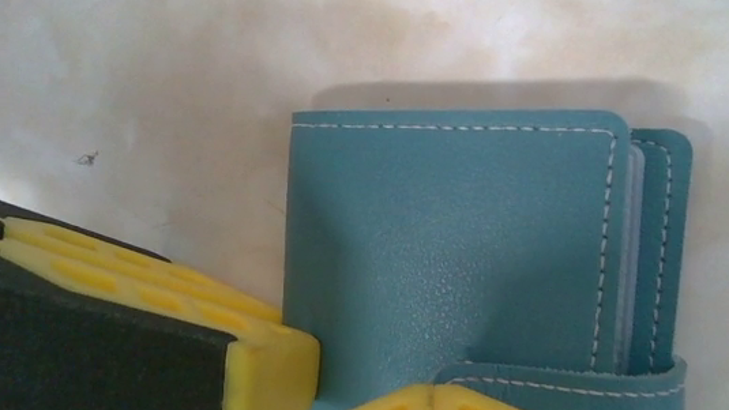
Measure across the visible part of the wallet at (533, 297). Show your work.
Real size ≈ 8.0 cm
Opposite edges: (285, 290), (675, 302)
Size in pixels = √((675 - 285)² + (302 - 290)²) = 390 px
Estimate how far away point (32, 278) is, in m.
0.074
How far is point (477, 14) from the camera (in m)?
0.116
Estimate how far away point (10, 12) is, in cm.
15.7
